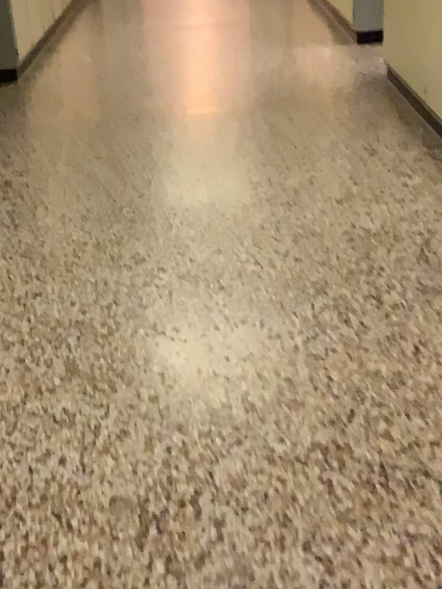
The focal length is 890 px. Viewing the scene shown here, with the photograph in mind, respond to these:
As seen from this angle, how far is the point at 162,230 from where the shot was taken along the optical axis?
152 inches

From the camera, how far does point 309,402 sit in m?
2.64

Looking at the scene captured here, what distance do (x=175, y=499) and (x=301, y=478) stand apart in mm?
328

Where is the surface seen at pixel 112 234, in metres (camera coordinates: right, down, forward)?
(-0.47, -0.26, 3.85)

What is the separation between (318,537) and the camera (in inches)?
83.9

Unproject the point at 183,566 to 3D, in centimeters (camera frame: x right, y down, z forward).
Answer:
(-9, 62, 206)

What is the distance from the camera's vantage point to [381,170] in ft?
14.5

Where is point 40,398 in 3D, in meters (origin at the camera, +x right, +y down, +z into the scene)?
(-0.55, 0.32, 2.72)

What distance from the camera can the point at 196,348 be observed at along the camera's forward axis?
9.70 feet

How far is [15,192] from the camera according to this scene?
4.41m

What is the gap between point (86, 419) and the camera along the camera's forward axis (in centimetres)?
261

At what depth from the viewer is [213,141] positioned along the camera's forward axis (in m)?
4.96

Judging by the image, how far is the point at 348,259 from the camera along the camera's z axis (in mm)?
3509
